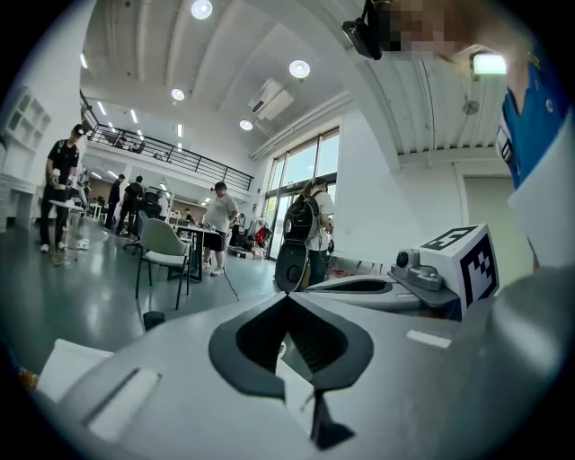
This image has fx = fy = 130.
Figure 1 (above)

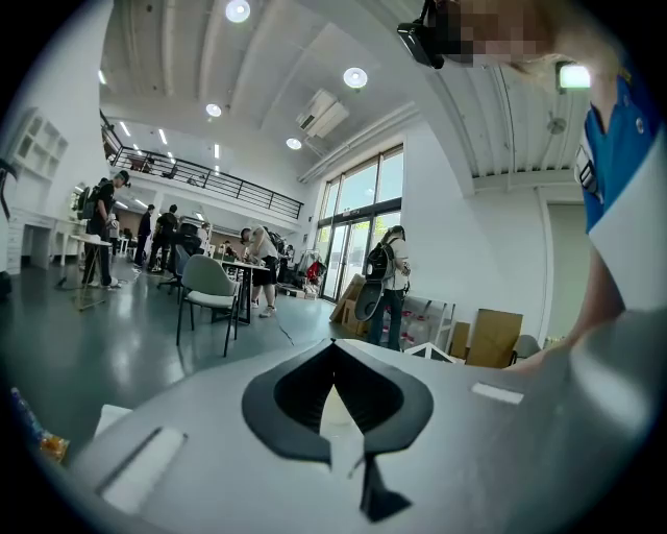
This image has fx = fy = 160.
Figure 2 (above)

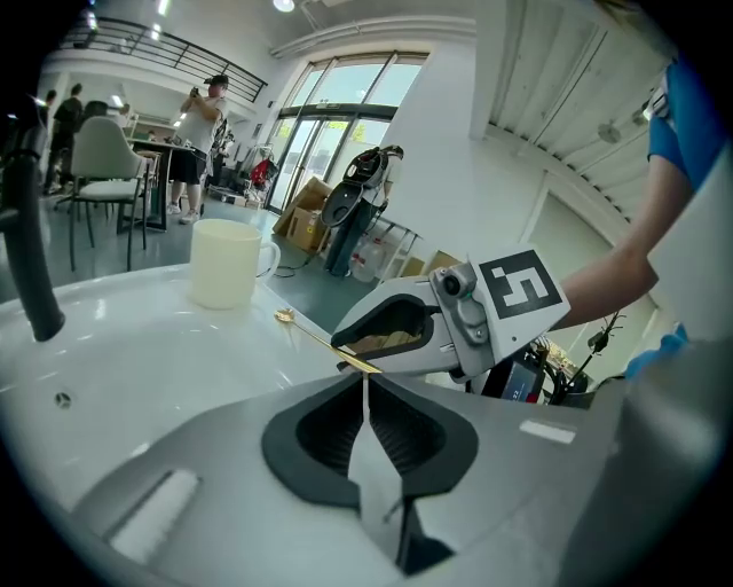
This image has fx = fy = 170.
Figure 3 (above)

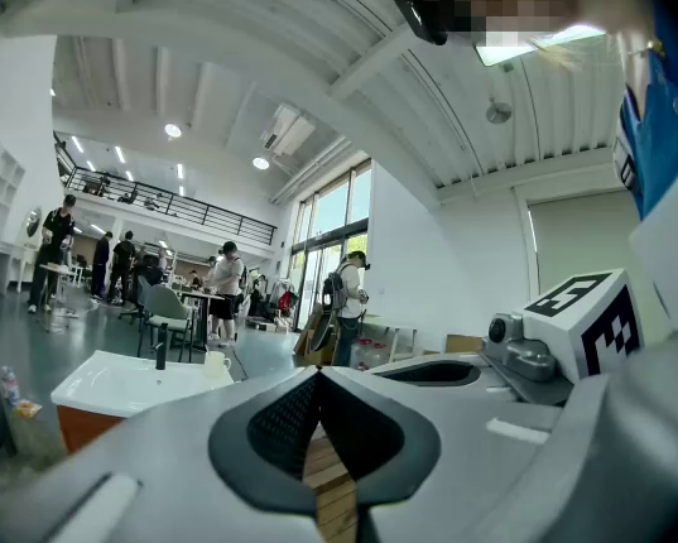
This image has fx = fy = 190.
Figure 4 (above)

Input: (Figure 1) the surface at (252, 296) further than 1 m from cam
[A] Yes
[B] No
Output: [A] Yes
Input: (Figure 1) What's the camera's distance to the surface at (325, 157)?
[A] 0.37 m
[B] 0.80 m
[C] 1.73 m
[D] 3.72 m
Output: [D] 3.72 m
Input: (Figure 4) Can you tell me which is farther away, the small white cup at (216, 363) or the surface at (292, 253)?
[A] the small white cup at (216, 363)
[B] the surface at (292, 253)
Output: [B] the surface at (292, 253)
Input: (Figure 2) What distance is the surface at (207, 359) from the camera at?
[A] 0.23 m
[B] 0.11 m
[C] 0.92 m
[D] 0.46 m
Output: [C] 0.92 m
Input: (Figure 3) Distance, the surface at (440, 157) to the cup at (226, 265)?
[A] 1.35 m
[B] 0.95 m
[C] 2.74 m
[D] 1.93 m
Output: [C] 2.74 m
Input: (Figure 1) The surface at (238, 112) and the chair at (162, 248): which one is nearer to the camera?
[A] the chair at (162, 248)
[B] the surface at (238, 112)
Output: [A] the chair at (162, 248)
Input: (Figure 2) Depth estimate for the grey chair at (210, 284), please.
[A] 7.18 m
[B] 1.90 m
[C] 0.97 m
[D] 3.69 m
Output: [C] 0.97 m
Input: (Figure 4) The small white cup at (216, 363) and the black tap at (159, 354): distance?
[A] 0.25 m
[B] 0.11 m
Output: [A] 0.25 m
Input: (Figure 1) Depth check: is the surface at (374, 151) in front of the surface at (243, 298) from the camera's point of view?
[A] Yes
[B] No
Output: [B] No
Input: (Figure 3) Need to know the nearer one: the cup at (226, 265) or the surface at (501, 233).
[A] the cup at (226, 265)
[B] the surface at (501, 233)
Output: [A] the cup at (226, 265)
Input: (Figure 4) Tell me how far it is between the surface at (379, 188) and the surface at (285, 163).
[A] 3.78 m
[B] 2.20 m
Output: [A] 3.78 m
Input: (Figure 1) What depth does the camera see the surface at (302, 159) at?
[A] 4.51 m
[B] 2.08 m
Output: [A] 4.51 m
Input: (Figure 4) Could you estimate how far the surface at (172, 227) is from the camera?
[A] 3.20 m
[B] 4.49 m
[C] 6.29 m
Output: [B] 4.49 m
